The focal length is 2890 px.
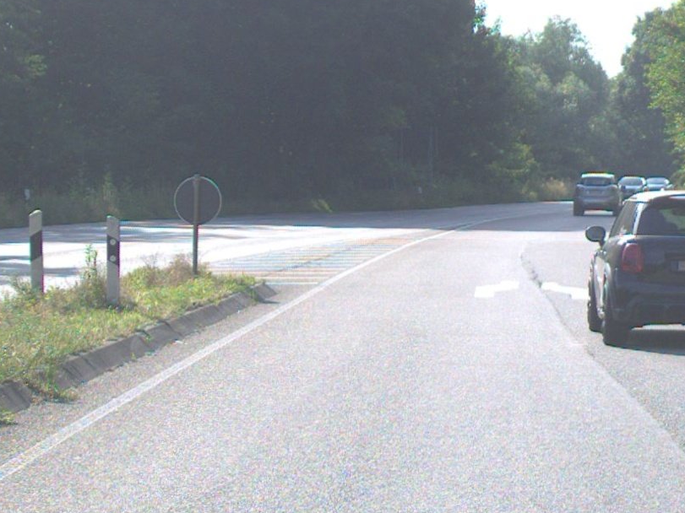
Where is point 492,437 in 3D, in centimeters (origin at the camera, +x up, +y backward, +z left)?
(-109, -1744, -91)

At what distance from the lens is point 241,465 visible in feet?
51.0

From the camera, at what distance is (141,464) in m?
15.5

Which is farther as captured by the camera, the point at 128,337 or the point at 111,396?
the point at 128,337

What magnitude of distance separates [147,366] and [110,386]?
2036 millimetres

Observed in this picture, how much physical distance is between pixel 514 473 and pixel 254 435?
92.7 inches

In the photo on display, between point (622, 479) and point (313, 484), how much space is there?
1.60 metres

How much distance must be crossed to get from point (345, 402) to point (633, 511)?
6.48 meters

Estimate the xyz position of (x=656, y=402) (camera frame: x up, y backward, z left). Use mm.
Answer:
(-1021, -20308, -2208)

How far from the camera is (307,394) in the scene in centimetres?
2066

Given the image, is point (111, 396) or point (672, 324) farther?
point (672, 324)

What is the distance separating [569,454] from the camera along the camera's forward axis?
651 inches

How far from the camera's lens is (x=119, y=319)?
26.8m

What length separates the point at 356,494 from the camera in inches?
562

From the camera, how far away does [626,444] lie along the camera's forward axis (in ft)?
56.4

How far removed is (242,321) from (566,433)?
12636 mm

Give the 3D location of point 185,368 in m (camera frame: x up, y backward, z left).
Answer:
(-0.89, -23.32, 1.26)

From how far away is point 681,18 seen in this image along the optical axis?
75383mm

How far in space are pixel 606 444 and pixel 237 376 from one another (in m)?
5.60

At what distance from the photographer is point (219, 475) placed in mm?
14963
